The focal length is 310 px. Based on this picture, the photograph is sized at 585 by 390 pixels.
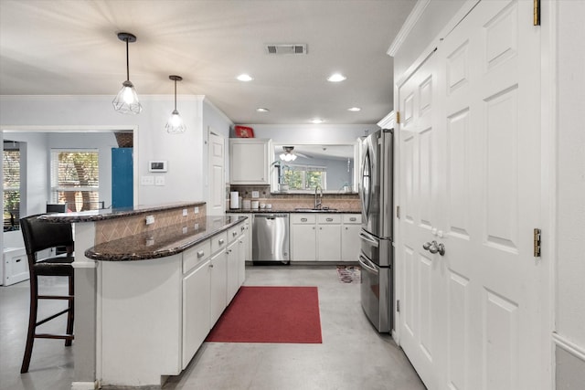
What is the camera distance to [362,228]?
319 cm

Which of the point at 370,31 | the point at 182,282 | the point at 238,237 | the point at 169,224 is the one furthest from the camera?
the point at 238,237

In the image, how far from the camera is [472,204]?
4.54ft

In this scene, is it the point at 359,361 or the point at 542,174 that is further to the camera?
the point at 359,361

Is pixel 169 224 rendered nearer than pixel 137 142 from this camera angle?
Yes

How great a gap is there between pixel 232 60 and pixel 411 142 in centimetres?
182

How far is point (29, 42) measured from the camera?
8.42 ft

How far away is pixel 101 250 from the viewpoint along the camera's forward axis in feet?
5.99

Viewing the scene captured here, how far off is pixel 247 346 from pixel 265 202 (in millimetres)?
3474

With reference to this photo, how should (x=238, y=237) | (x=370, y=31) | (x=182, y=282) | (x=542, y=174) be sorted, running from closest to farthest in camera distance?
(x=542, y=174) → (x=182, y=282) → (x=370, y=31) → (x=238, y=237)

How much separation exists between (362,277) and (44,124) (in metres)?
4.39

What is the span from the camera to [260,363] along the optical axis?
2.21m

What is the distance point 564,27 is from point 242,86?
10.3 ft

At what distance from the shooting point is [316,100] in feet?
13.7

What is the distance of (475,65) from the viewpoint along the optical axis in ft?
4.44

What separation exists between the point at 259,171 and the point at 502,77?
459 centimetres

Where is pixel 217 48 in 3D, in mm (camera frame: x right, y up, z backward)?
(-650, 1260, -2680)

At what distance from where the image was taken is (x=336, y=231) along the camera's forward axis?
5094 millimetres

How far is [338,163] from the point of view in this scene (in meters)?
5.78

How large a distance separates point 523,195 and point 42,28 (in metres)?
3.23

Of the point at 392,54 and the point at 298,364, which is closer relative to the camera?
the point at 298,364

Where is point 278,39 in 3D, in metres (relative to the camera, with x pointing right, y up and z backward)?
(-0.11, 1.26, -2.52)

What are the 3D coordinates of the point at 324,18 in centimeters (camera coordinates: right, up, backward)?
(22, 125, -221)
